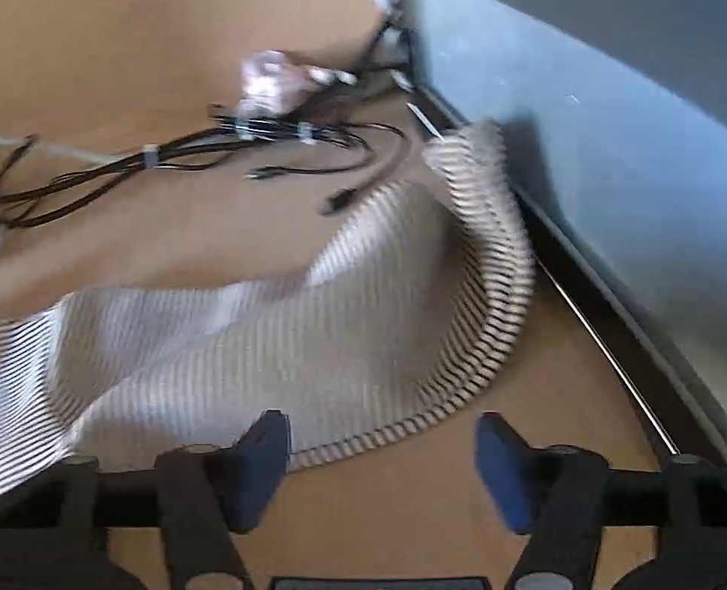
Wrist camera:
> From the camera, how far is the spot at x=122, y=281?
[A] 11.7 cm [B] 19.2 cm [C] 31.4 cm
C
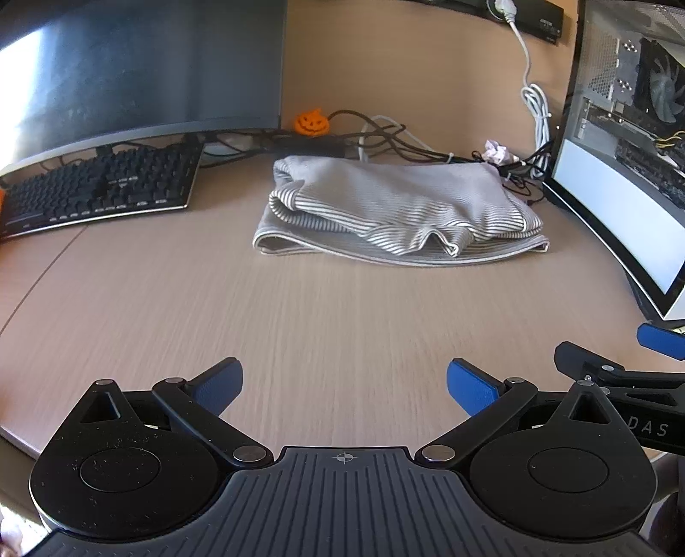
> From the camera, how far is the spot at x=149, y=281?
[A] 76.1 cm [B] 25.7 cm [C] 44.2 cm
B
